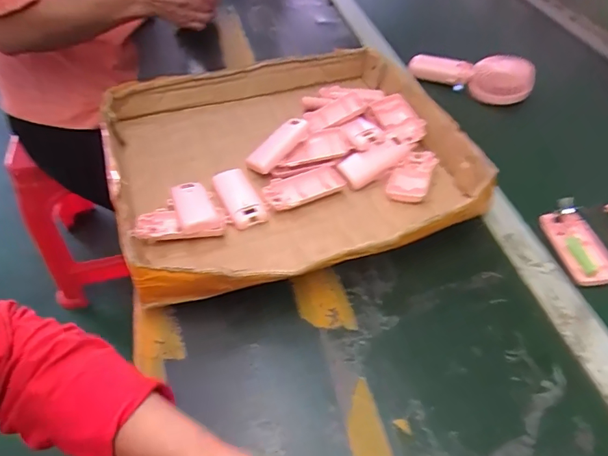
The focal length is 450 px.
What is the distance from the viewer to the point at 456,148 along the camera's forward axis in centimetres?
54.2

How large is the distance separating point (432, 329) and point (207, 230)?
0.253 m

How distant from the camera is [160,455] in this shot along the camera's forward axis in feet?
0.908

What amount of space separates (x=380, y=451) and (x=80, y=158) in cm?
76.5

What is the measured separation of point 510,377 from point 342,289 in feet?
0.568

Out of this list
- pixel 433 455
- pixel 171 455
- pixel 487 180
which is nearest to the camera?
pixel 171 455

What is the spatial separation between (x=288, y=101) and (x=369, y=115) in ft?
0.453

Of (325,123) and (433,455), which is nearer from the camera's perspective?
(433,455)

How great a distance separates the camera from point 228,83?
63.8 centimetres

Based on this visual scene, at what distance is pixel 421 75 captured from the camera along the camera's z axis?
70.1 centimetres

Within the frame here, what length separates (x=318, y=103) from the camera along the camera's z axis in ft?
2.005

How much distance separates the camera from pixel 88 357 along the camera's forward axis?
320 mm

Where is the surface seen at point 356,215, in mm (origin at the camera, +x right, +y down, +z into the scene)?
(61, -14, 525)

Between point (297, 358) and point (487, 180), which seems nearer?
point (297, 358)

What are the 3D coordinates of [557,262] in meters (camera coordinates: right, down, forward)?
(0.271, 0.037, 0.480)

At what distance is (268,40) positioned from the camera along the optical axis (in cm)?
77.9

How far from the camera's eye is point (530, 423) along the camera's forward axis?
378 millimetres

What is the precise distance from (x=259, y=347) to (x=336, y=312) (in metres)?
0.084

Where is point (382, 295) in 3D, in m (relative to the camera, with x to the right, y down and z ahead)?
(0.081, 0.069, 0.460)

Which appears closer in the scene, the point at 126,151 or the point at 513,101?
the point at 126,151

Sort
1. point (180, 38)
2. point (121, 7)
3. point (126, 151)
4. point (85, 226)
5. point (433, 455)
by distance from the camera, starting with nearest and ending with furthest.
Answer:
1. point (433, 455)
2. point (126, 151)
3. point (121, 7)
4. point (180, 38)
5. point (85, 226)

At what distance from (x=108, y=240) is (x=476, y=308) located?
4.552ft

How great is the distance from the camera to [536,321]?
1.435 ft
